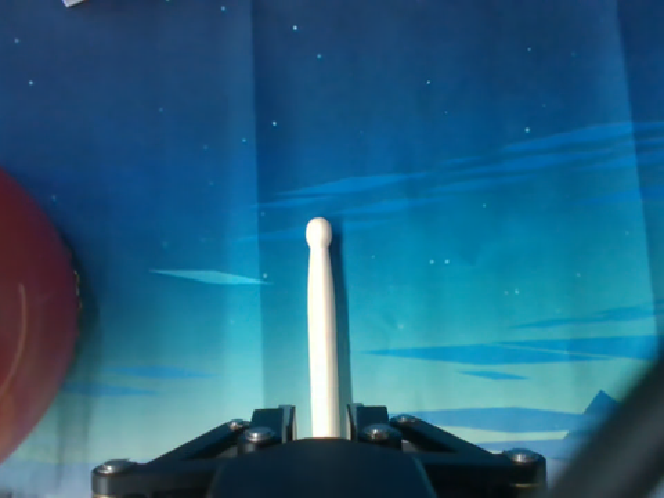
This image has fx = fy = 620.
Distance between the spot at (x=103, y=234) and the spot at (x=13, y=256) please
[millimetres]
83 millimetres
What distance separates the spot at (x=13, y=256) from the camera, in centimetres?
27.2 centimetres
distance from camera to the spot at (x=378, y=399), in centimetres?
34.9 centimetres
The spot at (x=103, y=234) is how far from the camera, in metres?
0.354 metres
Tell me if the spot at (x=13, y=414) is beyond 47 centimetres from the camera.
no
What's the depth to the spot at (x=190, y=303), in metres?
0.351 metres
